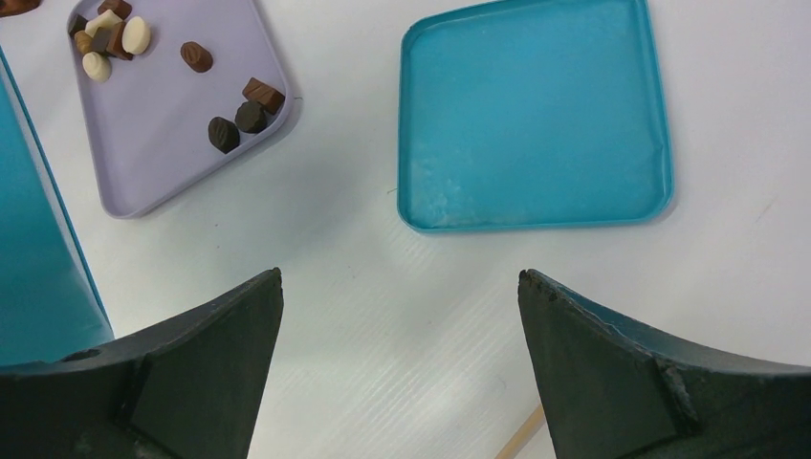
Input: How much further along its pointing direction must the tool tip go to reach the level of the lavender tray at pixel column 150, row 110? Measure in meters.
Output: Estimated 0.287 m.
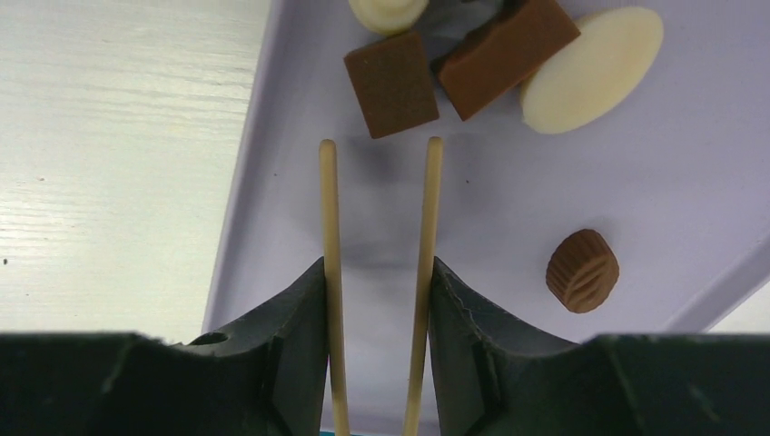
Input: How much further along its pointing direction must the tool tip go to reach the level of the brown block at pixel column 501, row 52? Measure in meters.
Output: Estimated 0.017 m.
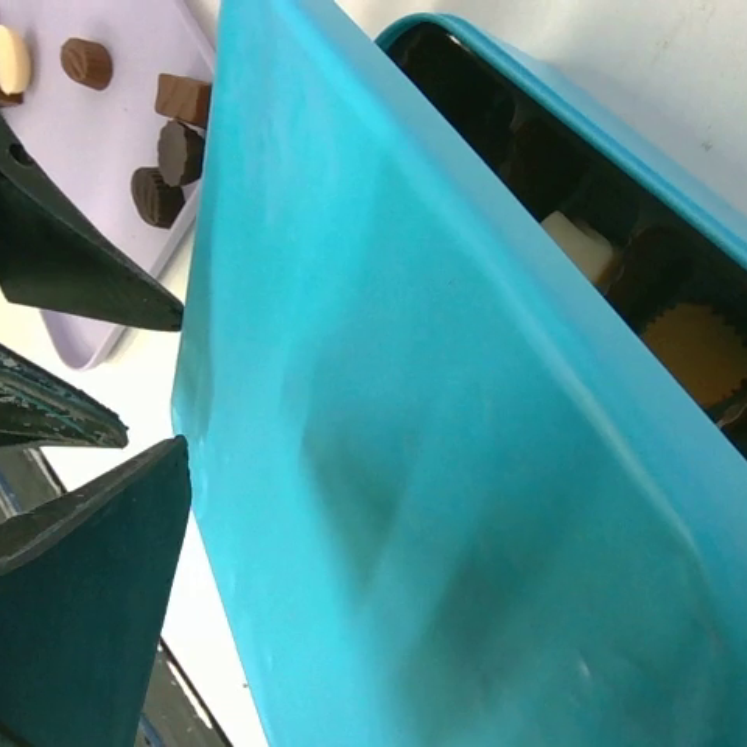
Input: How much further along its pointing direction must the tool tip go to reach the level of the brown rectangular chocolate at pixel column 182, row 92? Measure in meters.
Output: Estimated 0.217 m.
